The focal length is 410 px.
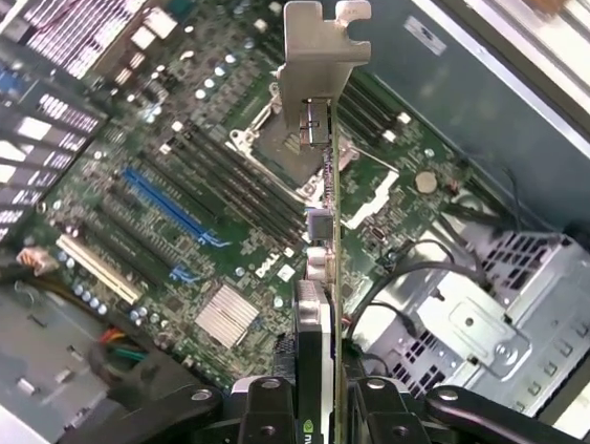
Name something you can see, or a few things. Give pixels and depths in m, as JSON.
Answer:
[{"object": "gpu", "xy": [314, 87], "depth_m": 0.140}, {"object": "motherboard", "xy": [204, 183], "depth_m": 0.371}]

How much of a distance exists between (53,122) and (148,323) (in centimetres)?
18.6

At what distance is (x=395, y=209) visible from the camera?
0.379 m

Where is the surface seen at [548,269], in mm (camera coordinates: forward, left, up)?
(304, -190, -35)

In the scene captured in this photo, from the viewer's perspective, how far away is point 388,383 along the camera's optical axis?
108 mm

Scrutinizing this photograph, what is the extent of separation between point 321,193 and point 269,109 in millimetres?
88

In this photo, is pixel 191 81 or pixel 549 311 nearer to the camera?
pixel 549 311

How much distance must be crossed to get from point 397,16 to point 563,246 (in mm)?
207

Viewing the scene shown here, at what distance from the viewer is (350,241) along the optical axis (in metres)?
0.379

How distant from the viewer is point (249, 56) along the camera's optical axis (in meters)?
0.373

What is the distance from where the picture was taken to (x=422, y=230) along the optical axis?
0.381m

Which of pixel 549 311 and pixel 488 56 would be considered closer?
pixel 488 56

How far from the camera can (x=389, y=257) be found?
0.379 meters

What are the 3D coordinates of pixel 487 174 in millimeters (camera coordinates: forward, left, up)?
(373, -176, 43)

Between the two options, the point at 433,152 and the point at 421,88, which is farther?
the point at 433,152

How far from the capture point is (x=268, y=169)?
1.228ft

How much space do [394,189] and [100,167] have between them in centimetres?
26.8

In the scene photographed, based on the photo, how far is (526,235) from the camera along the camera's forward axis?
35.7cm
